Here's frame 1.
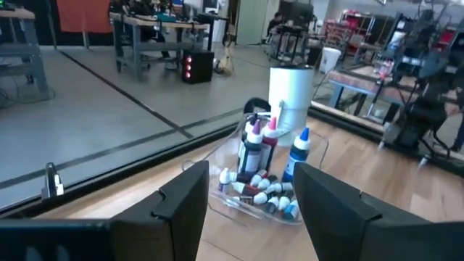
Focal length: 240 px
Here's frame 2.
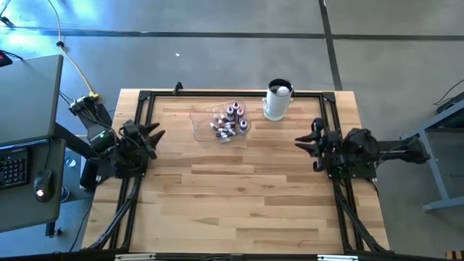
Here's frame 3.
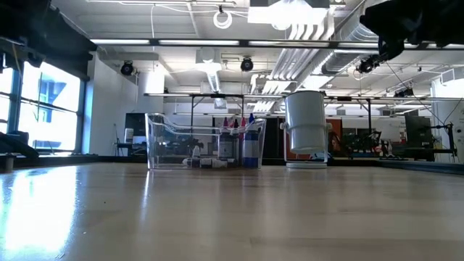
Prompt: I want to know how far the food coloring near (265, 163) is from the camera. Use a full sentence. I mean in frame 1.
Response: The camera is separated from the food coloring near (265, 163) by 47.1 centimeters.

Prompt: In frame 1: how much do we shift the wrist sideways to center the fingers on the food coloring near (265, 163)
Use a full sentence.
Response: Centering the tool tip on the food coloring near (265, 163) calls for a sideways translation of 5.1 centimeters to the right.

